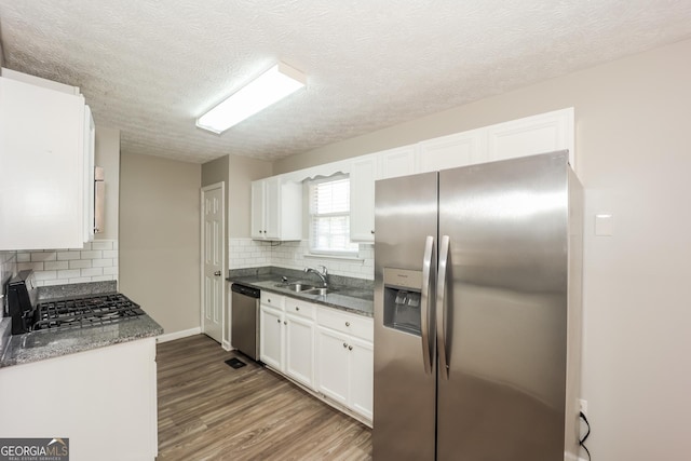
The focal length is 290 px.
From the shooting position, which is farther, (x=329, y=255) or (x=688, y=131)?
(x=329, y=255)

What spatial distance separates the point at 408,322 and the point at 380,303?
197 mm

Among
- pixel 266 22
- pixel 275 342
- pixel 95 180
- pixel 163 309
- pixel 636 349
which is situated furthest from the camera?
pixel 163 309

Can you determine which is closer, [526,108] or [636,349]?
[636,349]

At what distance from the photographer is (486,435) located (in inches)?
53.9

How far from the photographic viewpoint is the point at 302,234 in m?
3.76

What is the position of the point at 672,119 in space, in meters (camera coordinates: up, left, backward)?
(0.60, -1.76, -1.58)

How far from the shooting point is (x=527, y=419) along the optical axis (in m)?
1.27

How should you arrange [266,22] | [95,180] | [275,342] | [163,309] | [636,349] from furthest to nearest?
1. [163,309]
2. [275,342]
3. [95,180]
4. [636,349]
5. [266,22]

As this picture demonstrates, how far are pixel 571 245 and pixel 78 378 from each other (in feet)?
8.25

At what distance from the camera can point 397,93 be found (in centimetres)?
215

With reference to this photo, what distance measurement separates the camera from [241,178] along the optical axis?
12.9 feet

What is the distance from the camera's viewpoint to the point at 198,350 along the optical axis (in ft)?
12.3

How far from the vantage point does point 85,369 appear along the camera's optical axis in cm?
157

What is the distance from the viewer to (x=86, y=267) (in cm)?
271

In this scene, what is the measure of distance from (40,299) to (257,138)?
2.35 meters

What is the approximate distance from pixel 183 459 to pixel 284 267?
2351mm

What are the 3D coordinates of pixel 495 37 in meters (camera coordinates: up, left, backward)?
(1.00, -0.77, -1.52)

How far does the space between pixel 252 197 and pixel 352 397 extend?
9.13 ft

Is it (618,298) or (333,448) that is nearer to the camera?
(618,298)

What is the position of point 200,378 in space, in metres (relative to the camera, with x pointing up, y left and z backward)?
(-1.53, 1.50, -3.04)

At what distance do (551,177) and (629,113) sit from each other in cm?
100

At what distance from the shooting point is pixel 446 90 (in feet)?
6.88
